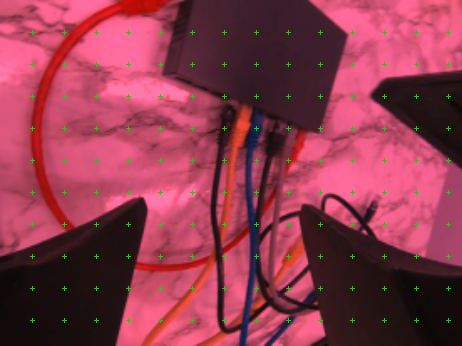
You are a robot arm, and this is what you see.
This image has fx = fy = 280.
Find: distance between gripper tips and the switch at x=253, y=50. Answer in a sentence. The switch at x=253, y=50 is 132 mm away.
